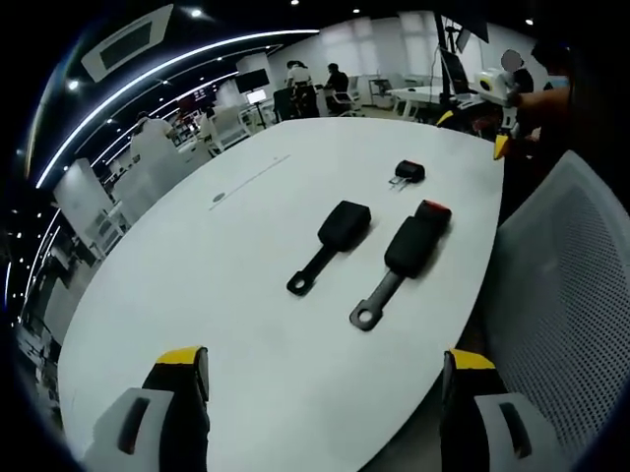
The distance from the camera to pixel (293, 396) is 17.4 centimetres.
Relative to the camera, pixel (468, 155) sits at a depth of 39.5 centimetres.
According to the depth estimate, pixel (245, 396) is 17.8 centimetres from the camera.
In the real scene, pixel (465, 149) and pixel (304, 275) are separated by 52.3 centimetres, point to point.
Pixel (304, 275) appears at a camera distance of 26.7 centimetres.
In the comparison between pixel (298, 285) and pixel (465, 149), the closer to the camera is pixel (298, 285).
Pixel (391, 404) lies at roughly 14.9 centimetres from the camera.
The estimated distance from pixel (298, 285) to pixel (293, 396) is 13.7 centimetres.
